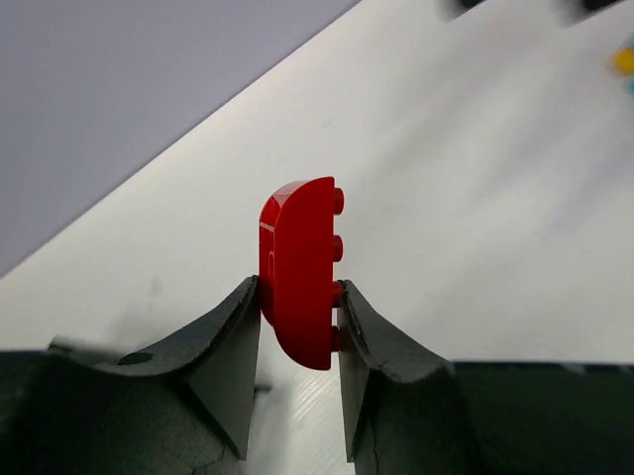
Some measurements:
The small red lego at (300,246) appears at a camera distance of 4.8in.
